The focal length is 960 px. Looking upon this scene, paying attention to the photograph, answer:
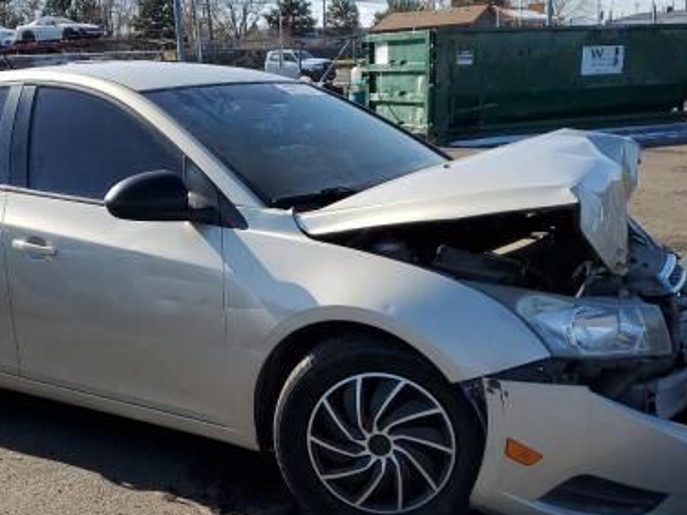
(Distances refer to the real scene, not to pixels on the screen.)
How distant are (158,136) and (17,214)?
75 cm

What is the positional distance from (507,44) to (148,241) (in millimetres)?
13681

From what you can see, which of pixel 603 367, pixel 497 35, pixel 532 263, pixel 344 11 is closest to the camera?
pixel 603 367

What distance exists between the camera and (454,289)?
10.4 feet

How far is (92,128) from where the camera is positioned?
401cm

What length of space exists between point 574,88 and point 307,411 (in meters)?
15.0

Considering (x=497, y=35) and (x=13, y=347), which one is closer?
(x=13, y=347)

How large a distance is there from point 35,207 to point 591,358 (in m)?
2.34

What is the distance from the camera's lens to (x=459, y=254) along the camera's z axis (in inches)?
136

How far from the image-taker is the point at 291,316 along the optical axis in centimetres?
334

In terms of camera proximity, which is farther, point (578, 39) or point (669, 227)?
point (578, 39)

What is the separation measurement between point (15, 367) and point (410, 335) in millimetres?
1947

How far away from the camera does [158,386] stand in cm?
371

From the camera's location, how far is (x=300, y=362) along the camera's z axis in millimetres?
3418

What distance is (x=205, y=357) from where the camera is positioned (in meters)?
3.56

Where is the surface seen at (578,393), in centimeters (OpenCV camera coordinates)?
(73, 42, 304)

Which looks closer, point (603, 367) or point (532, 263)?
point (603, 367)

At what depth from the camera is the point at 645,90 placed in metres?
18.3

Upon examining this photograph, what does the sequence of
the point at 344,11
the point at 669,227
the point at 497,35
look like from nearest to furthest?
the point at 669,227
the point at 497,35
the point at 344,11

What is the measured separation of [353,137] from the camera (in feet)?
14.4

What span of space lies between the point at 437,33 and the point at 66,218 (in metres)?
12.5

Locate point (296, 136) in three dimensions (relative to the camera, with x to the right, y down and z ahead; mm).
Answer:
(-203, -524, 4151)

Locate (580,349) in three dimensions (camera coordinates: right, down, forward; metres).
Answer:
(0.74, 0.29, 3.09)
